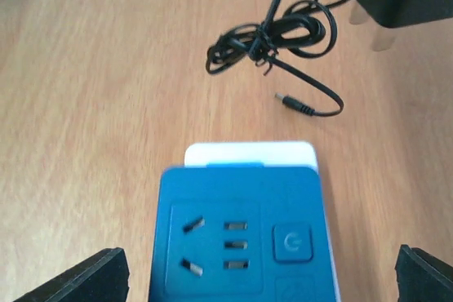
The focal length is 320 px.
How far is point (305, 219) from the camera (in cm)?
11.2
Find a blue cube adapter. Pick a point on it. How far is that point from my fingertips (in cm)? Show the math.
Where the fingertips would meet: pixel (260, 266), depth ~ 9.5 cm
Blue cube adapter: pixel (242, 277), depth ~ 10.1 cm
Forward = object depth - fingertip depth = 10.1 - 9.5 = 0.6 cm
Right of the fingertips ~ -0.6 cm
Down from the fingertips ~ 0.5 cm
Total distance = sqrt(forward**2 + right**2 + down**2) = sqrt(0.6**2 + (-0.6)**2 + 0.5**2) = 1.0 cm
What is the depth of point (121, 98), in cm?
23.1
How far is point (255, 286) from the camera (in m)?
0.100
